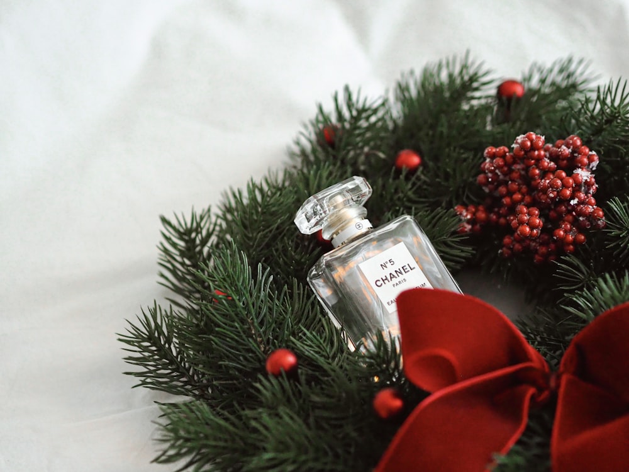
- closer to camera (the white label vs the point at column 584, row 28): The white label.
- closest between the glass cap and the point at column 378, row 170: The glass cap.
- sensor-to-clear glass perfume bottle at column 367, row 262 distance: 42.7 centimeters.
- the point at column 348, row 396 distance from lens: 37.6 centimeters.
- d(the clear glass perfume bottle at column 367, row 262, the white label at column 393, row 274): 1.5 centimeters.
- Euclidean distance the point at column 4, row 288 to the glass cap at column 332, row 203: 22.6 centimeters.
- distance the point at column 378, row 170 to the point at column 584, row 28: 19.6 centimeters.
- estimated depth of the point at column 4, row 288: 52.0 centimeters.
